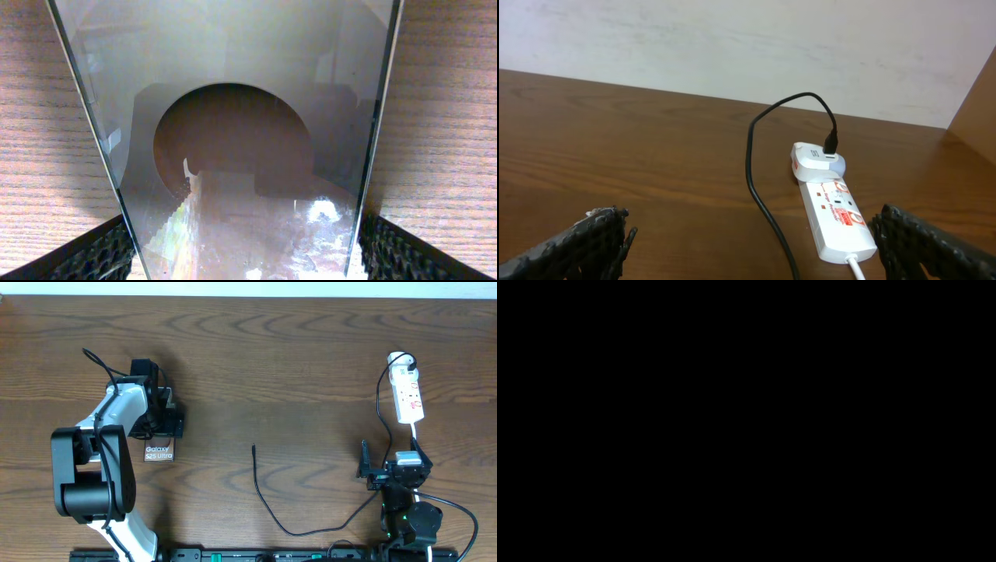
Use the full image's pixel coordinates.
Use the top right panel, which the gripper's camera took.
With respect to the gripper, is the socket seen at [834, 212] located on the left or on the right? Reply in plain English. Hmm, right.
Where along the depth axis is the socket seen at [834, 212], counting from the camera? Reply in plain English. Estimated at 29.6 cm.
